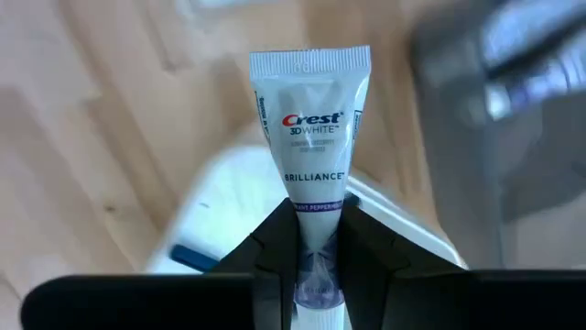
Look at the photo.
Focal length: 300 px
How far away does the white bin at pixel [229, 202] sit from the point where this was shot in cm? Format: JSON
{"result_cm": 21.2}
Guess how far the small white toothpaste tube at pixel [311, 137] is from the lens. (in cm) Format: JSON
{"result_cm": 8.7}
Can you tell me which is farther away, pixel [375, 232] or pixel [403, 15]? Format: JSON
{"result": "pixel [403, 15]"}
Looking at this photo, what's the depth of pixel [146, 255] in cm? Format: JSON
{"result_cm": 22.7}
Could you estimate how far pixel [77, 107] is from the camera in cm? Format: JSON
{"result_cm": 18.4}
